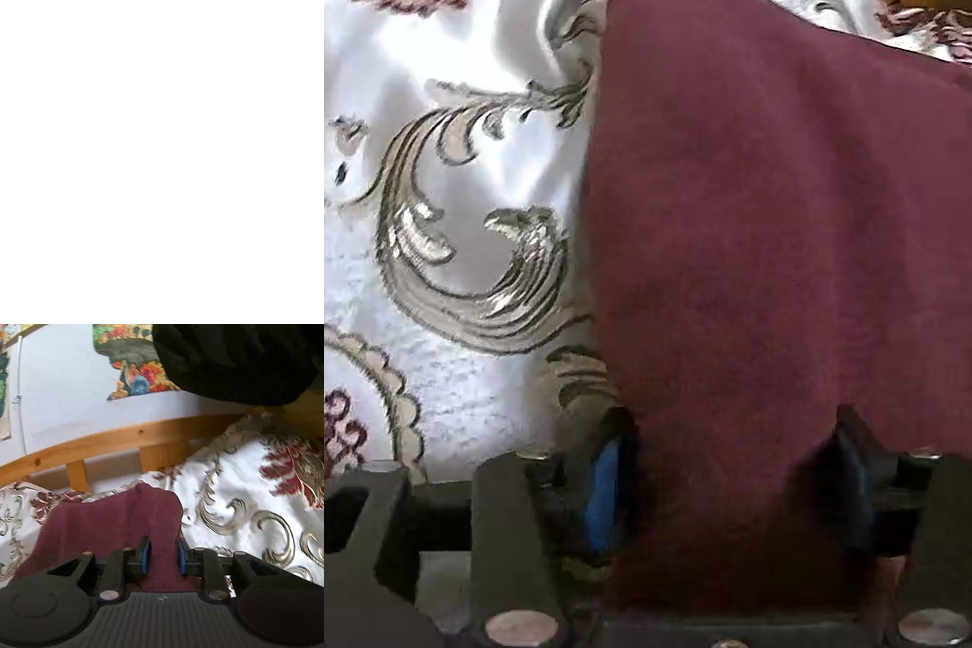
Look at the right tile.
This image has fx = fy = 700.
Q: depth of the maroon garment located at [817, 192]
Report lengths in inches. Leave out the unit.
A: 7.0
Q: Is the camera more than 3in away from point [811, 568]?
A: yep
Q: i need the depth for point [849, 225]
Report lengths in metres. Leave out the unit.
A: 0.179
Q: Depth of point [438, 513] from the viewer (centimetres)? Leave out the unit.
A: 9.8
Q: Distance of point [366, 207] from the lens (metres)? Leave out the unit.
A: 0.202
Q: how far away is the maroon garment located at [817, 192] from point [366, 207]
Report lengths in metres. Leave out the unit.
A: 0.133
